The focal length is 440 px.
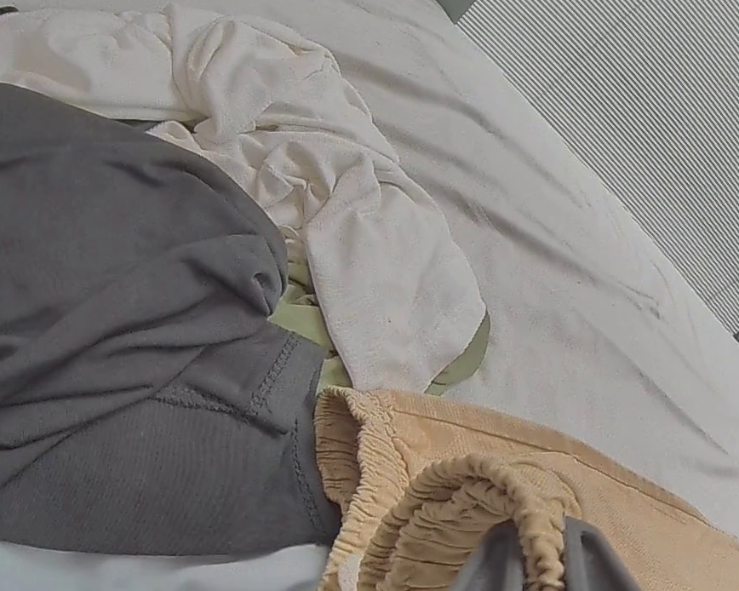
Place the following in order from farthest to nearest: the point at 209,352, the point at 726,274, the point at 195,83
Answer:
the point at 726,274, the point at 195,83, the point at 209,352

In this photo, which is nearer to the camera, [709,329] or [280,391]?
[280,391]

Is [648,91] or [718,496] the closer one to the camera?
[718,496]

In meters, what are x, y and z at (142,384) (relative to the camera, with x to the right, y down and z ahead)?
(-0.080, 0.029, 0.154)

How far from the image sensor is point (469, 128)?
1.810 ft

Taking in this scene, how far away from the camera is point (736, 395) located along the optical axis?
620 mm

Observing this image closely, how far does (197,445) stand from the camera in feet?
0.520

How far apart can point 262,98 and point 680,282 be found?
3.366 ft

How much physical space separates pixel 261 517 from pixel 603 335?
0.401m

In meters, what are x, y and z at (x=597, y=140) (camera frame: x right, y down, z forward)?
(0.575, -0.419, 1.012)

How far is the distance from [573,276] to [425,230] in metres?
0.263

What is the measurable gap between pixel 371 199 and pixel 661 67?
3.427ft

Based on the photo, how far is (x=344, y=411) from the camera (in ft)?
0.653

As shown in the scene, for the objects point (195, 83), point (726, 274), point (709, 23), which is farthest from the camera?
point (726, 274)

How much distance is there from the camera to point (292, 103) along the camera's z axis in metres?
0.253

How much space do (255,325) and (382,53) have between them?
0.460 meters

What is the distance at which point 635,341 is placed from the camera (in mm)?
468

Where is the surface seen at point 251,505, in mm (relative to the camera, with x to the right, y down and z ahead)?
(-46, 74, 157)

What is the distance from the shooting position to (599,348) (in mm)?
412

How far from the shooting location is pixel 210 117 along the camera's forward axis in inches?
9.06

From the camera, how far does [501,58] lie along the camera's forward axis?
102.8 centimetres

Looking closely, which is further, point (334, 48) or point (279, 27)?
point (334, 48)

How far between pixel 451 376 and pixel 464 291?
0.060 metres
